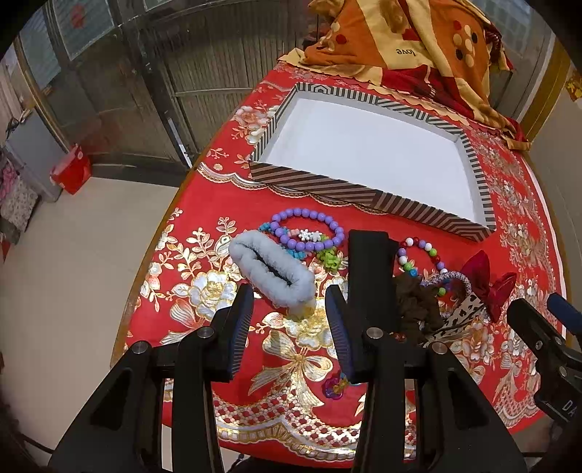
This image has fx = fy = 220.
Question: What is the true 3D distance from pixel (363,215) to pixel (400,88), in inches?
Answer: 15.6 in

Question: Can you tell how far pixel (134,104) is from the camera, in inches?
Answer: 32.8 in

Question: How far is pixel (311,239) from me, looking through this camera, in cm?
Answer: 23.0 cm

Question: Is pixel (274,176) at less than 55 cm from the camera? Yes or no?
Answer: Yes

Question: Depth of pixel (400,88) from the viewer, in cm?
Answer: 39.2 cm

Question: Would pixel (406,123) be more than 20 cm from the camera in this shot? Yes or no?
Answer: Yes

